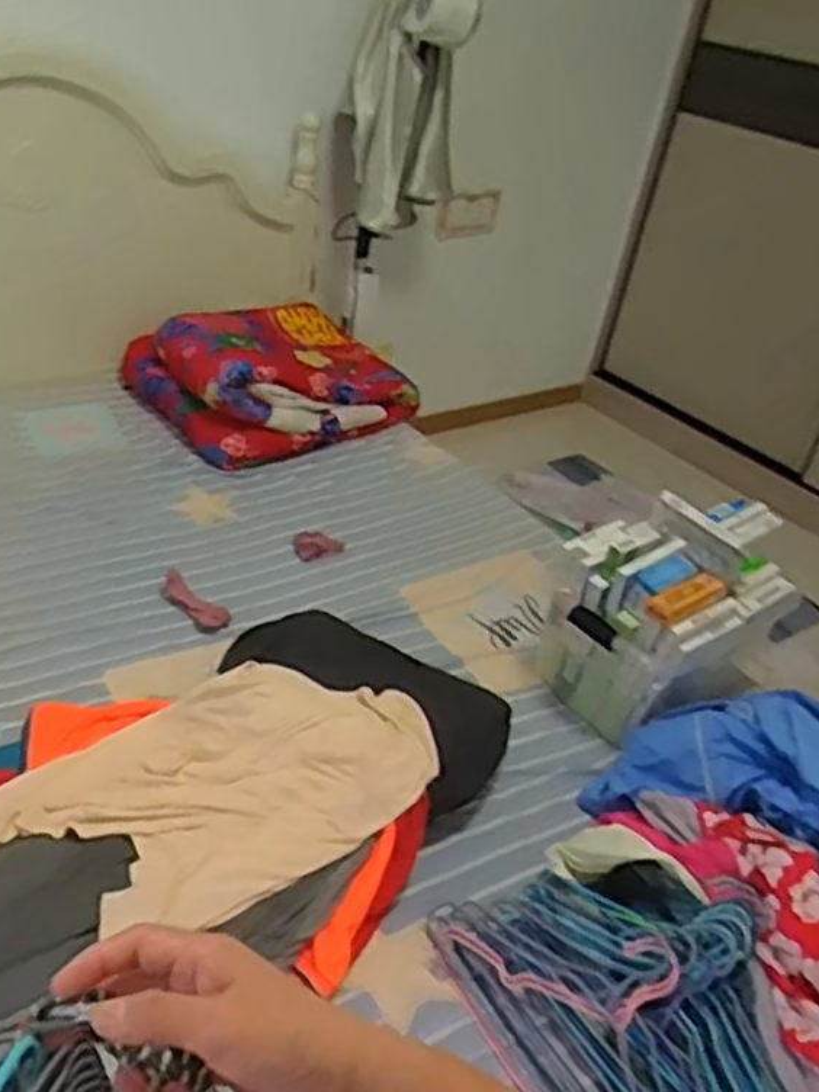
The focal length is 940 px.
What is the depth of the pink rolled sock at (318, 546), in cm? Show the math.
Opposite edges: (296, 555), (344, 543)
Actual span ≈ 10.0 cm
Apparent span = √((344 − 296)² + (555 − 543)²) = 49 px
Distance = focal length × actual span / apparent span = 940 × 10.0 / 49 = 191.8 cm
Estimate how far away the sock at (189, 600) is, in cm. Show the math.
Opposite edges: (164, 578), (227, 627)
Actual span ≈ 14.4 cm
Apparent span = √((227 − 164)² + (627 − 578)²) = 80 px
Distance = focal length × actual span / apparent span = 940 × 14.4 / 80 = 169.2 cm
